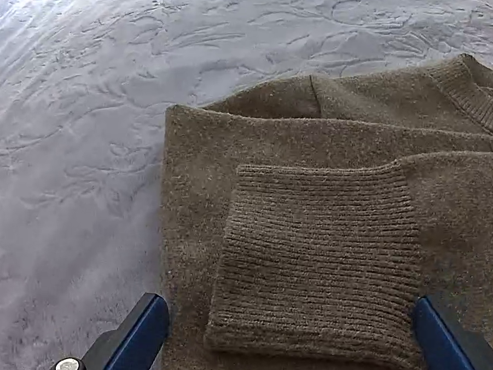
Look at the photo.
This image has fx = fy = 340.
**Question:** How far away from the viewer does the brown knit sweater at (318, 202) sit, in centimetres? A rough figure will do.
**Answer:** 14 centimetres

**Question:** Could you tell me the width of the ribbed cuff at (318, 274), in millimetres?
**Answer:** 73 millimetres

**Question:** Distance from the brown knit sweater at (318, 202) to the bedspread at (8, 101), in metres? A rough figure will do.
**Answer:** 0.32 metres

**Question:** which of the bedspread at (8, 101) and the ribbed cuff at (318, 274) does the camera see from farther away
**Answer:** the bedspread

